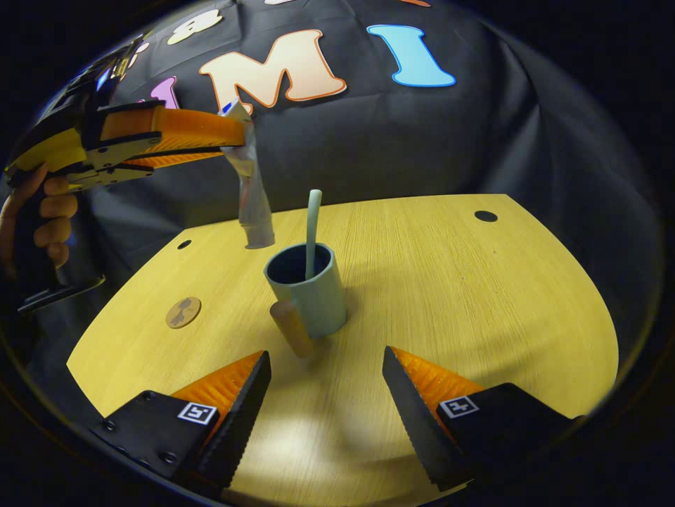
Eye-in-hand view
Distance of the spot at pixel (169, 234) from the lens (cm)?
65.0 cm

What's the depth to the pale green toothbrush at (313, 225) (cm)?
23.9 cm

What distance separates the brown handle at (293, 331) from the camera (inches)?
7.4 in

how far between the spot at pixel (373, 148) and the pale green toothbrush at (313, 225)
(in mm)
388 mm

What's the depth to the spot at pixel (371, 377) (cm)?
19.9 cm

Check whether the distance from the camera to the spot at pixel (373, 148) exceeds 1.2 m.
no

